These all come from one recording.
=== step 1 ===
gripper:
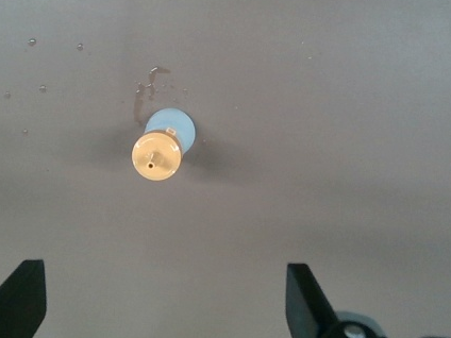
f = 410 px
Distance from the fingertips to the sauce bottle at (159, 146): 27.8cm.
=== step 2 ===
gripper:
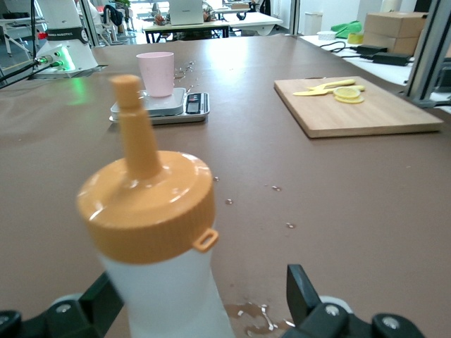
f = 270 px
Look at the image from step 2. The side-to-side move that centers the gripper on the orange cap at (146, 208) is 1.4cm to the left.
